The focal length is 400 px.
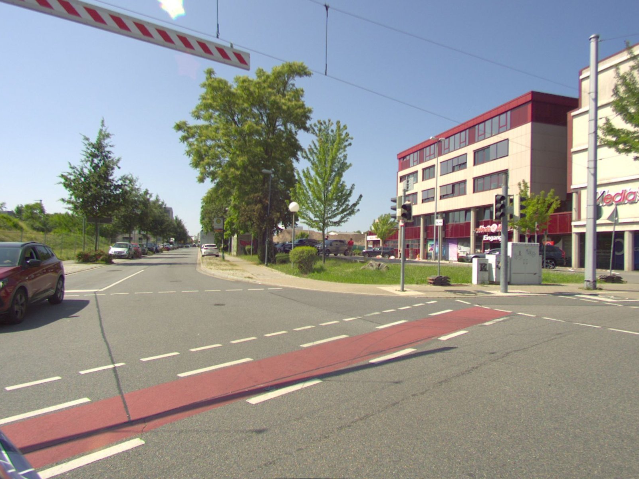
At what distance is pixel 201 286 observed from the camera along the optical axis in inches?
583

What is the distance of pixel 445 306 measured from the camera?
10292 mm

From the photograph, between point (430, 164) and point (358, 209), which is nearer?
point (358, 209)

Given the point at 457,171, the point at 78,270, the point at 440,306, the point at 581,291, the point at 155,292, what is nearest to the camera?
the point at 440,306

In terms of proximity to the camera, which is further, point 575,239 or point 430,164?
point 430,164

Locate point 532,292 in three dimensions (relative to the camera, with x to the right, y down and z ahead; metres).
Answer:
(7.14, 1.73, 13.51)

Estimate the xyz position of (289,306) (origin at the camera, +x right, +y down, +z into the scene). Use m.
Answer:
(-0.77, 1.69, 10.30)

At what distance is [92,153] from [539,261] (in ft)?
98.5

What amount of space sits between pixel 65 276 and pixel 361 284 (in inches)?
385

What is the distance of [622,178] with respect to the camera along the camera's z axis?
113 feet

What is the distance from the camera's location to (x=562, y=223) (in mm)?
41379

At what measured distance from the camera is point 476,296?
12.4 metres

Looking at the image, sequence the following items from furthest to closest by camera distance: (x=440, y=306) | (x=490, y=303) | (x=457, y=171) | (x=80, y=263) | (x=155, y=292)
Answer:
(x=457, y=171) → (x=80, y=263) → (x=155, y=292) → (x=490, y=303) → (x=440, y=306)

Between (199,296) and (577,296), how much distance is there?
1188 cm

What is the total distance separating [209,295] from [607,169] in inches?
1508

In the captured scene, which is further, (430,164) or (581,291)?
(430,164)

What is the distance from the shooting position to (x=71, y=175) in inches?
1121

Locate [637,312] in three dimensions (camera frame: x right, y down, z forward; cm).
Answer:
(767, 171, 982)

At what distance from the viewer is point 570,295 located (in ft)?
43.6

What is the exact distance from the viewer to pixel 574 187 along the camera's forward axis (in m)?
38.8

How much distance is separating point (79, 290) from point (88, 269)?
1295 cm

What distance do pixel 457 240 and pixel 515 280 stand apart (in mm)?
44775

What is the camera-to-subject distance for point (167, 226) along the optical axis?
7116 cm
